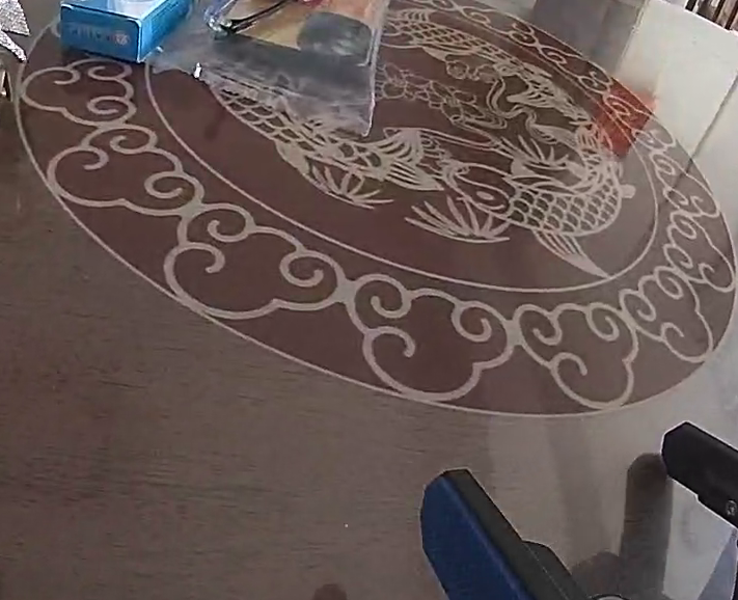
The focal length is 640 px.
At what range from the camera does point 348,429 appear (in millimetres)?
171

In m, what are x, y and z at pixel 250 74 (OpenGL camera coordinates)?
(-0.048, 0.099, -0.266)

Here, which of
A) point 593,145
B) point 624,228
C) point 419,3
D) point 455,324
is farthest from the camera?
point 419,3

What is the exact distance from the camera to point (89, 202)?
0.19 metres

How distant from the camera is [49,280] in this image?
170 mm

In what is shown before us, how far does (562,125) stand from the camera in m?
0.32

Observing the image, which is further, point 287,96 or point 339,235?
point 287,96

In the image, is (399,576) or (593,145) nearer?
(399,576)

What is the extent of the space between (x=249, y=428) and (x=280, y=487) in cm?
1.8

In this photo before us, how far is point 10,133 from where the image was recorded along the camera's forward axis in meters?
0.21

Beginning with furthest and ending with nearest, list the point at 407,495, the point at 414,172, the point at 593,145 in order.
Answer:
the point at 593,145 → the point at 414,172 → the point at 407,495

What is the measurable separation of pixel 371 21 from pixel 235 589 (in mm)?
278

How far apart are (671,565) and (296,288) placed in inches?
5.92

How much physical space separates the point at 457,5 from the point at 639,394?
0.959 ft

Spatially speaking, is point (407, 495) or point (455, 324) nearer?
point (407, 495)

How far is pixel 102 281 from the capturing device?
0.18 meters

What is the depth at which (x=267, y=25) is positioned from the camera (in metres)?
0.28

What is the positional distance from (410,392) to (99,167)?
0.13 metres

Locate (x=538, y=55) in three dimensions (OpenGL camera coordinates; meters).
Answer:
(0.116, 0.151, -0.381)

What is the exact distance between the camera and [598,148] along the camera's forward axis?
0.32 metres

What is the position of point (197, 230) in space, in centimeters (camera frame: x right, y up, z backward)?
(-5.5, 2.2, -20.0)

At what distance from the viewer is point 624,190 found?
0.985ft

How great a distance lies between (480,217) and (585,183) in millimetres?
79
